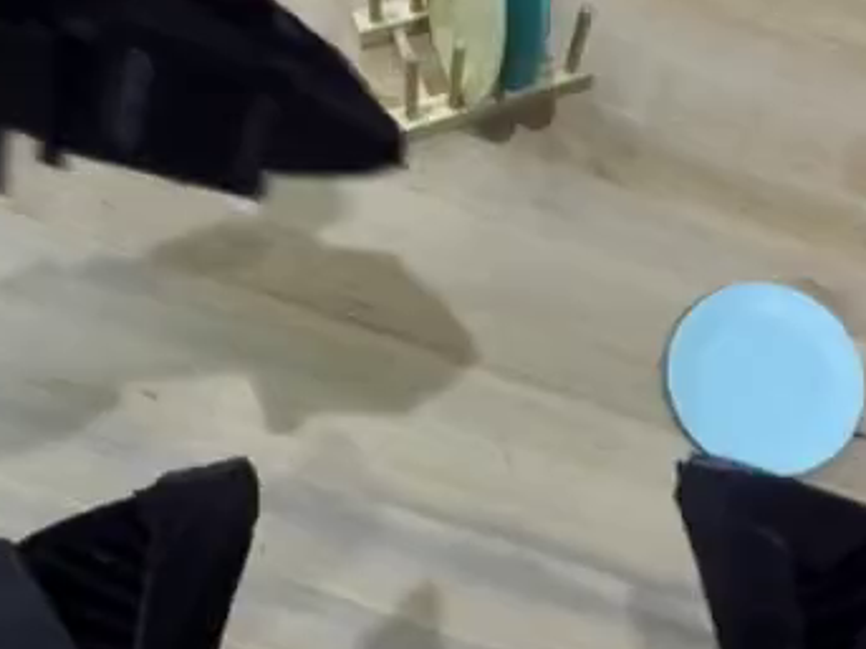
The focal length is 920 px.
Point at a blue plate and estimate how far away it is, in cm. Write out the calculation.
Location: (768, 375)
Edge pixels: (664, 345), (864, 405)
Size in pixels = √((864 − 664)² + (405 − 345)²) = 209 px
Actual size ≈ 12.0 cm
Depth = focal length × actual size / size in pixels = 920 × 12.0 / 209 = 52.8 cm
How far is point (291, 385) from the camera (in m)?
0.519
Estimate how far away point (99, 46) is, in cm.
22.4
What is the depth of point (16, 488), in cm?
49.7
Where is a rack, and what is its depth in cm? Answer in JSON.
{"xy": [501, 99], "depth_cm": 54.7}
